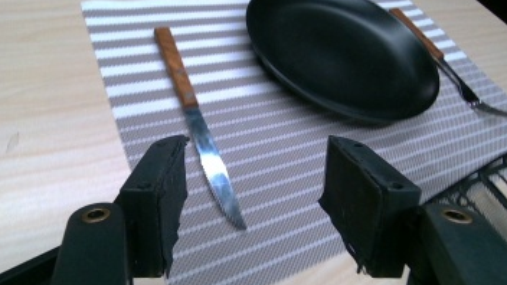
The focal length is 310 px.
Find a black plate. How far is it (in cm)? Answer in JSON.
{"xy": [334, 48], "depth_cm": 34.4}
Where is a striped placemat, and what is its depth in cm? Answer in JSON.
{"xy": [271, 130], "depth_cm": 27.0}
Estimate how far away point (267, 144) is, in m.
0.259
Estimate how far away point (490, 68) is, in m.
0.411
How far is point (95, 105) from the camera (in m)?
0.245
